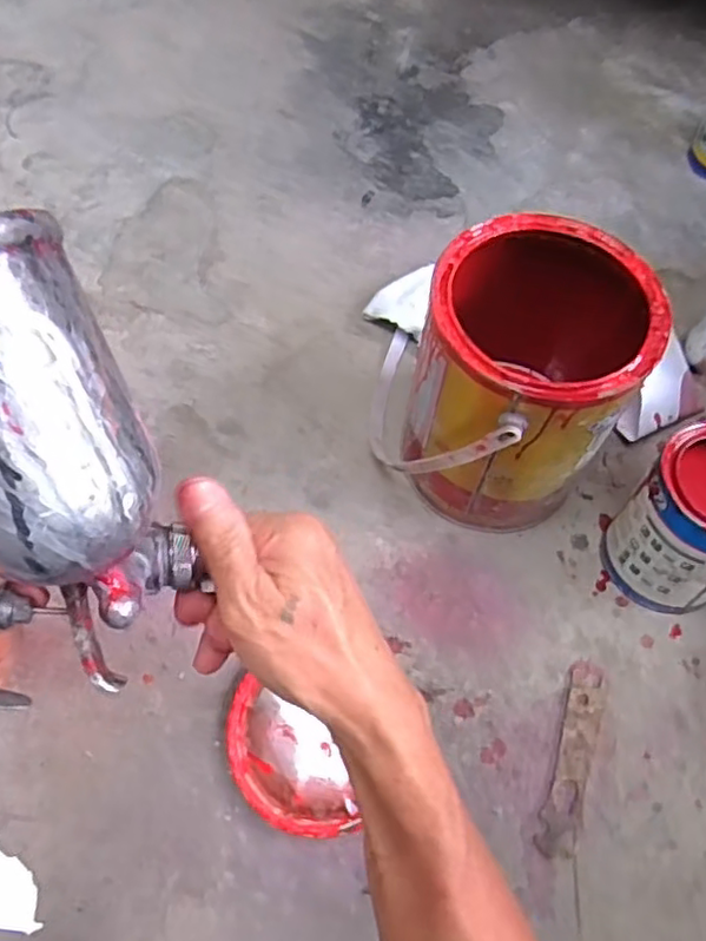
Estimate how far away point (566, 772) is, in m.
0.581
